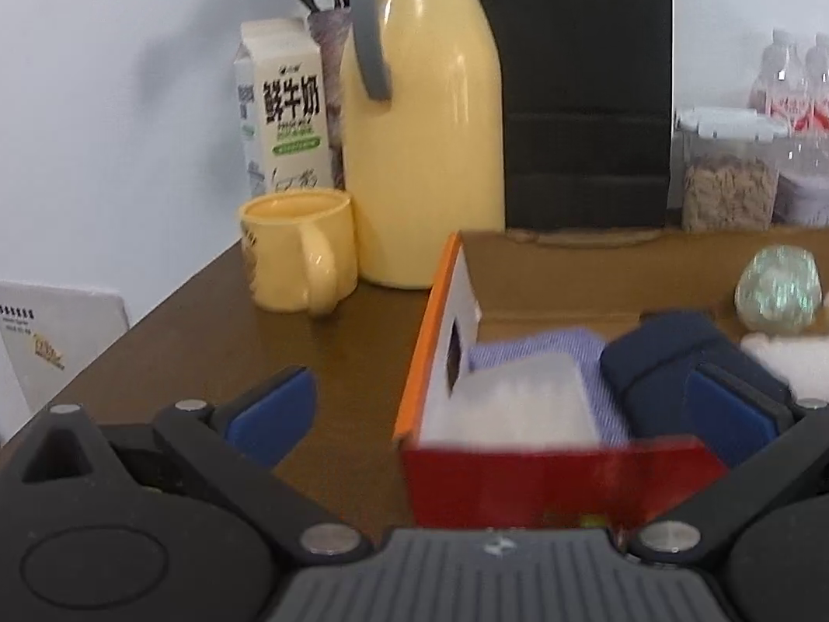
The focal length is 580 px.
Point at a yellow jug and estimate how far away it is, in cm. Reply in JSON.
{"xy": [421, 143], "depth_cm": 44.8}
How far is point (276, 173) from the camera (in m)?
0.537
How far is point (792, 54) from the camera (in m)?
0.622
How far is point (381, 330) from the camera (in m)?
0.416
